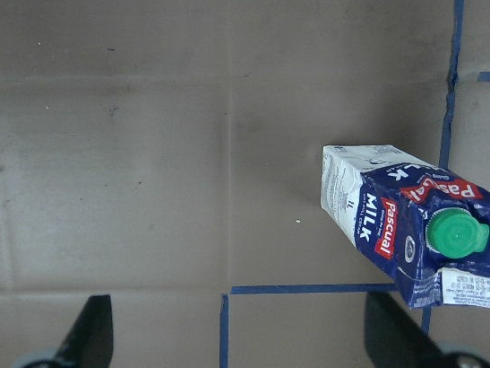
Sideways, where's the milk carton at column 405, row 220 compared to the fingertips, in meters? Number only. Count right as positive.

0.123

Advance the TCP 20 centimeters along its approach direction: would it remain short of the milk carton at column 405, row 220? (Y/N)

N

